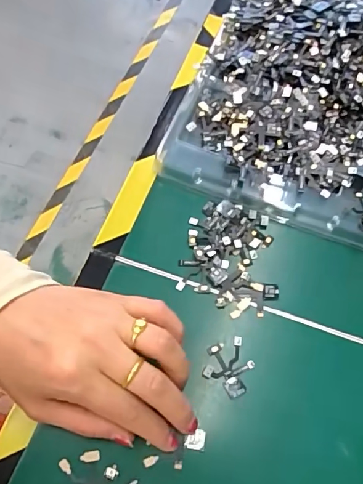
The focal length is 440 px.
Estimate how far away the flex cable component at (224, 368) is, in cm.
27.6
